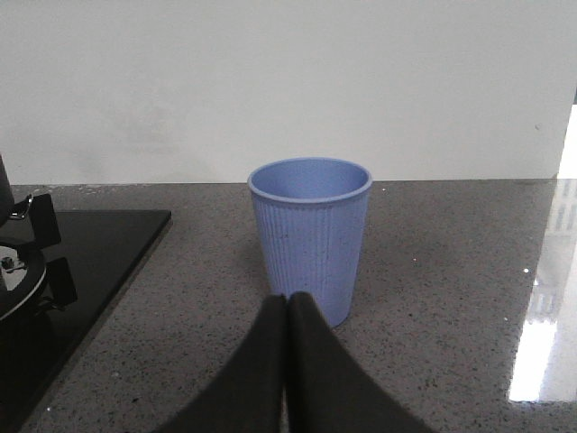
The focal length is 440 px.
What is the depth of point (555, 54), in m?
0.495
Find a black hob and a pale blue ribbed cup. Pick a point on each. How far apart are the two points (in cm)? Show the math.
Black hob: pixel (32, 346), depth ≈ 29.7 cm
Pale blue ribbed cup: pixel (305, 232), depth ≈ 26.3 cm
Offset in the image plane ≈ 19.6 cm
Depth offset = 29.7 - 26.3 = 3.4 cm
Straight-line distance = √(offset in the image plane² + depth offset²) = √(19.6² + 3.4²) = 19.9 cm
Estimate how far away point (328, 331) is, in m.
0.087
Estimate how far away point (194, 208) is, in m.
0.505
